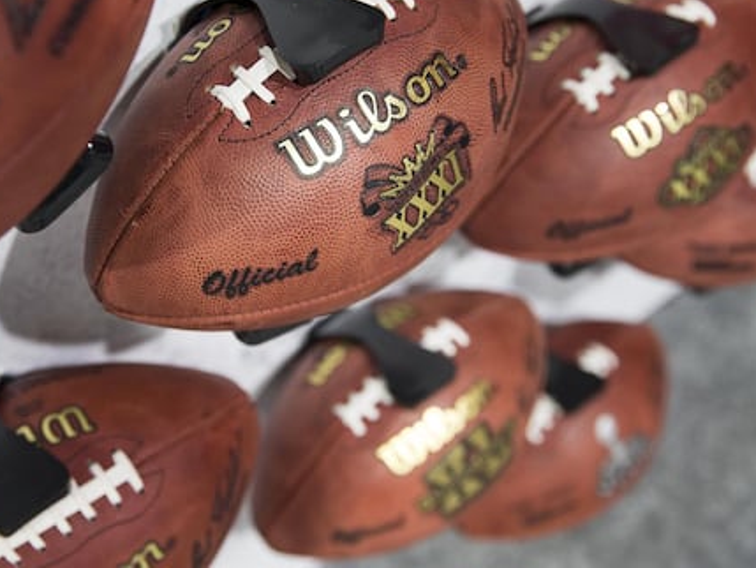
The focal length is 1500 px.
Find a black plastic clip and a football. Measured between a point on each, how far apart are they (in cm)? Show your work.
Black plastic clip: pixel (300, 22), depth ~ 77.5 cm
Football: pixel (307, 152), depth ~ 77.7 cm
Offset across the image ~ 6.8 cm
Depth offset = 77.7 - 77.5 = 0.2 cm
Distance = sqrt(offset across the image**2 + depth offset**2) = sqrt(6.8**2 + 0.2**2) = 6.8 cm
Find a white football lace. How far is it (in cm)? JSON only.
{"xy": [277, 64], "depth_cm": 78.2}
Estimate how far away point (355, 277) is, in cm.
81.5
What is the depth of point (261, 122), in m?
0.777
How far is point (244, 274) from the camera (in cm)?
79.1
